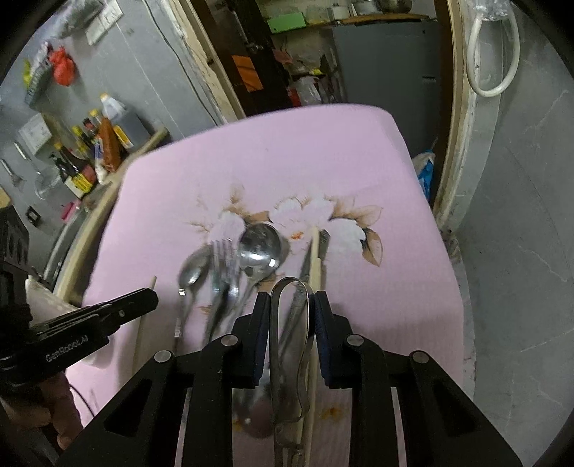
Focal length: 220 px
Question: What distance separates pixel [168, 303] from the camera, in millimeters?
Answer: Approx. 191 mm

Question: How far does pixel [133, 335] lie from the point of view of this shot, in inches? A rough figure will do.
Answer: Approx. 7 in

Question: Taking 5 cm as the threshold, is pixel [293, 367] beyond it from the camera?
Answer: Yes

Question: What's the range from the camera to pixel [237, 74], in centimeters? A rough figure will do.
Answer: Approx. 55 cm

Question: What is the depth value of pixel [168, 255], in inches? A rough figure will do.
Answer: Approx. 9 in

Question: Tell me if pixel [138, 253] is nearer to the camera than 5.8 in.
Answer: No

